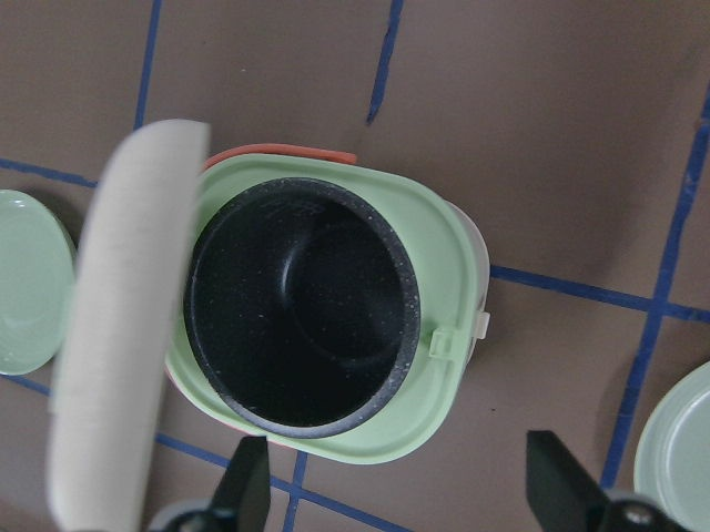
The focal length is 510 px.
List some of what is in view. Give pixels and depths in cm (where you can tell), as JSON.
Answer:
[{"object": "raised lid", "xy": [122, 321]}, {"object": "black inner pot", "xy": [294, 321], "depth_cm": 39.1}]

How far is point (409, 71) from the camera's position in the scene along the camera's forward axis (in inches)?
16.52

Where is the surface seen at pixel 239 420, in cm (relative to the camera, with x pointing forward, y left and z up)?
(30.0, 7.2, -9.2)

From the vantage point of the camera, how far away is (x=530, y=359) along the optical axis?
1.315ft

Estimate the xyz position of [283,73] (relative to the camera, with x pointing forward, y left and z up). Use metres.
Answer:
(0.457, 0.070, 0.169)

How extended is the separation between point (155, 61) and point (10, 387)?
409mm

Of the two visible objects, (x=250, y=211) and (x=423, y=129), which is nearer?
(x=250, y=211)

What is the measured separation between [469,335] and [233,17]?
37.9 cm

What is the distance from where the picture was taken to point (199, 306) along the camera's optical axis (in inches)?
11.96

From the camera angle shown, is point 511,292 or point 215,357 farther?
point 511,292

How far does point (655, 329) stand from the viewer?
1.219ft

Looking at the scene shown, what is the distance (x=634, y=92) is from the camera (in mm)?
368

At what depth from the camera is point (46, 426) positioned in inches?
22.65

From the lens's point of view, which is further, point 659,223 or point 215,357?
point 659,223

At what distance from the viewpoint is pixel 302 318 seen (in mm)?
395

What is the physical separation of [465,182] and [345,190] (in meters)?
0.178

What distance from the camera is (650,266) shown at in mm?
370

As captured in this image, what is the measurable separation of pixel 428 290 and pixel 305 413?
0.362 ft
